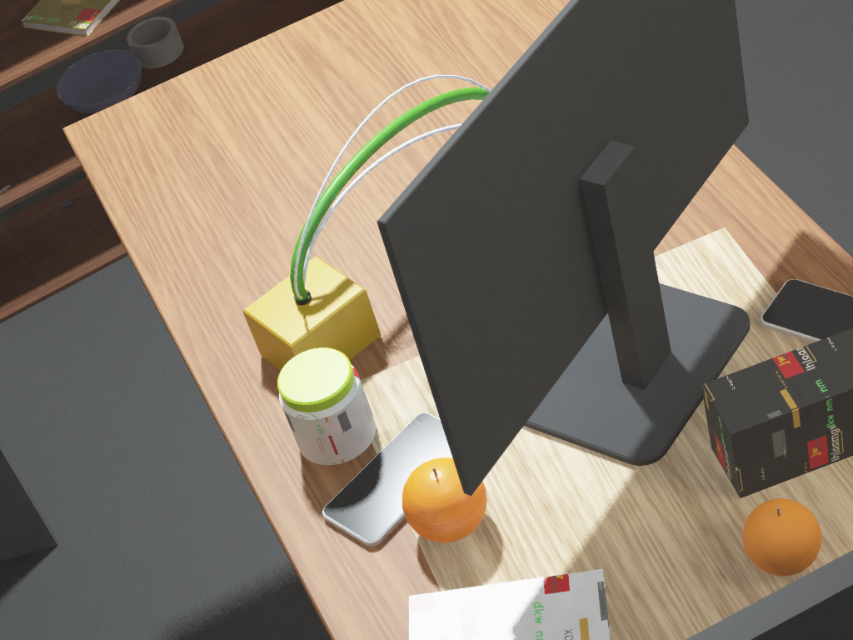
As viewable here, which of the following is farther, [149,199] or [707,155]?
[149,199]

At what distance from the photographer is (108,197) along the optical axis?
85.34 inches

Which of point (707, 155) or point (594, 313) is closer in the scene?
point (594, 313)

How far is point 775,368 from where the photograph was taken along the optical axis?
1.620 meters

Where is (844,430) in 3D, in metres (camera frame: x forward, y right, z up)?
(1.619, 0.380, -0.100)

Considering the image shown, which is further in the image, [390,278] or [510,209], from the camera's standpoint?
[390,278]

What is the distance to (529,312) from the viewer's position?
156.8cm

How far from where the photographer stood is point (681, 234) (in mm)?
1904

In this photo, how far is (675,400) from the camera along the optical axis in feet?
5.672

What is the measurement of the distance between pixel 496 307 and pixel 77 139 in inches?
36.53

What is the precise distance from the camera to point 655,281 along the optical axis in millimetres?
1699

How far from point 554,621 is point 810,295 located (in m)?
0.452

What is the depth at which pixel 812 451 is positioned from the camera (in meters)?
1.626

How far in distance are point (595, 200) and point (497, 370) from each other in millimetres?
177

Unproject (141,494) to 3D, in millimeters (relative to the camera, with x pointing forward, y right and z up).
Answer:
(2881, -462, -282)

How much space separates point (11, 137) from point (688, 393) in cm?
188.0

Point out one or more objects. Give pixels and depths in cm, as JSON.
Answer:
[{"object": "jar", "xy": [326, 407], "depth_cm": 171.9}]

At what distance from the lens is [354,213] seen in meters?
2.046
